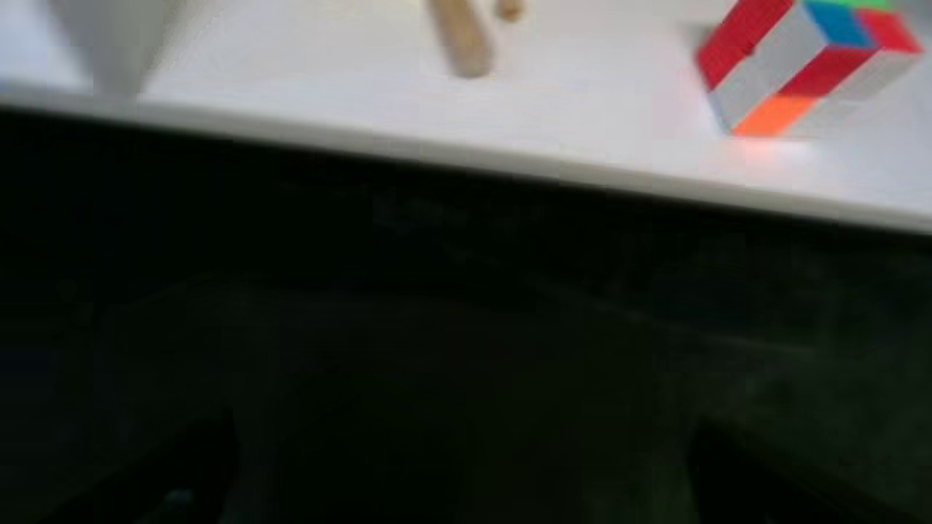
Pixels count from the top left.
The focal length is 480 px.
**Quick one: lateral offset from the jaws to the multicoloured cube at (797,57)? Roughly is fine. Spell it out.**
twelve centimetres to the right

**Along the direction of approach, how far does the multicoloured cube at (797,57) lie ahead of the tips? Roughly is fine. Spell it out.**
twelve centimetres

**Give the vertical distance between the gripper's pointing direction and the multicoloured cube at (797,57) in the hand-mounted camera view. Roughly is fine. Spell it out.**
six centimetres up

